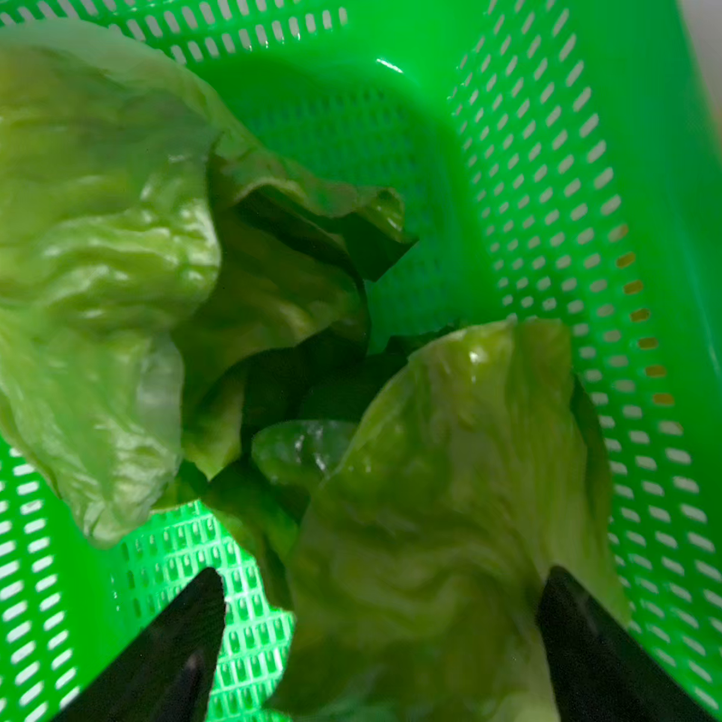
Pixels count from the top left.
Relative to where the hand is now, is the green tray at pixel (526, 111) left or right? right
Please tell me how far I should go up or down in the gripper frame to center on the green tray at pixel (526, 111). 9.6 centimeters up
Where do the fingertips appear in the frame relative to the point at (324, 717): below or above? above
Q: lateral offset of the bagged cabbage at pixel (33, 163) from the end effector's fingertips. 7.3 centimeters to the left
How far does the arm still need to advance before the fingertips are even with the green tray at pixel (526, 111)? 9.8 centimeters
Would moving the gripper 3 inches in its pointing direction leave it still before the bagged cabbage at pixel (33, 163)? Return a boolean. false
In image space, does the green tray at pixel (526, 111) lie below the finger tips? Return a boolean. false
